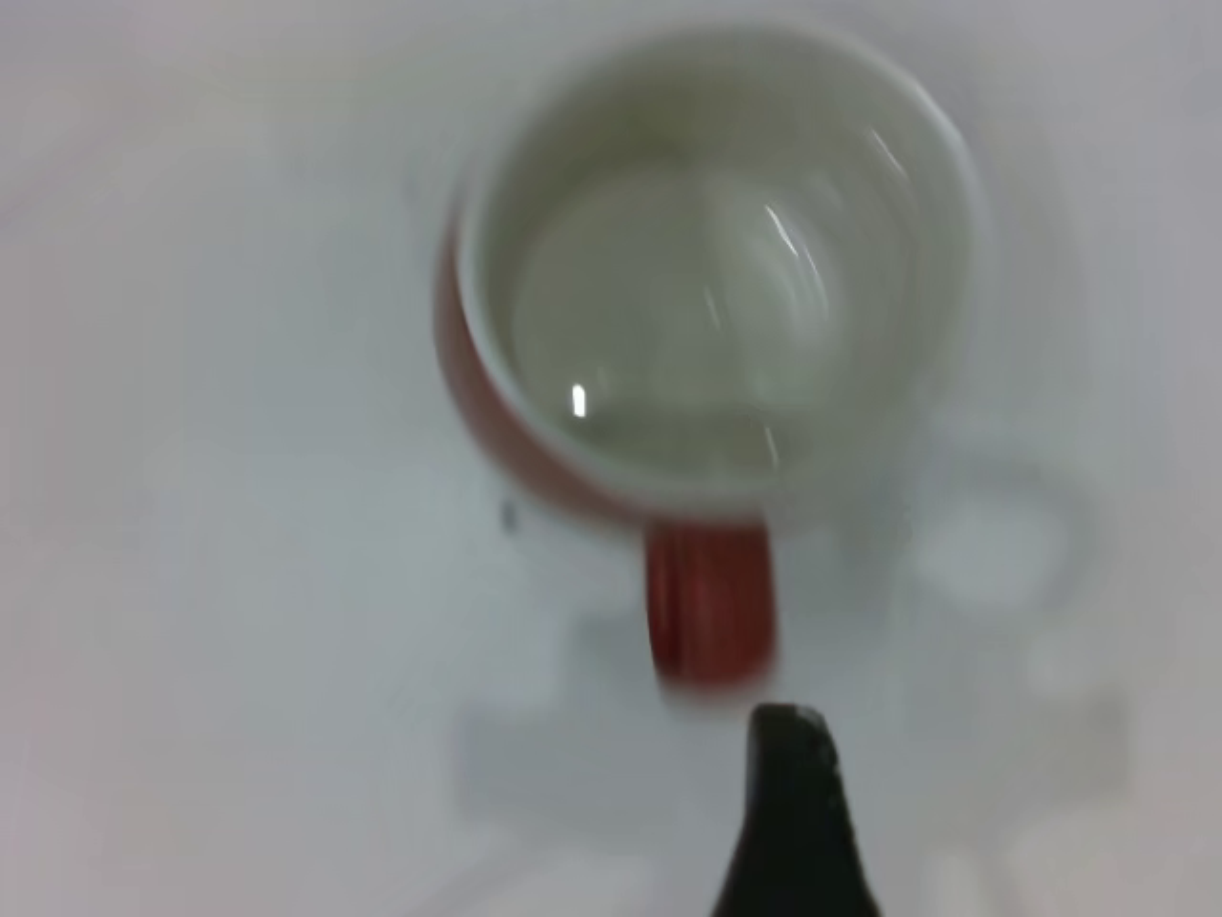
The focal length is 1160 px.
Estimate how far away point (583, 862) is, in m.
0.26
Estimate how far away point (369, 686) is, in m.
0.26
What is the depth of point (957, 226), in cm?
26.1
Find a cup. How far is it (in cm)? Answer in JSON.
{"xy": [715, 256], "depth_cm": 25.9}
